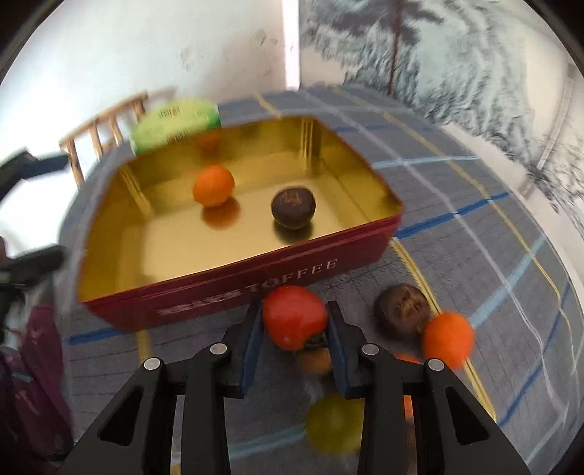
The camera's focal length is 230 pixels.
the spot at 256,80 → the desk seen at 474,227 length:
1052mm
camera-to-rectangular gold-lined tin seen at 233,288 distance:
129mm
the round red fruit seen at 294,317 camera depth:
98mm
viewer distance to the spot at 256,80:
827mm
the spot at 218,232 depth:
191mm
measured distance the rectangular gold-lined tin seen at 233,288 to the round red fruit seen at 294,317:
48mm
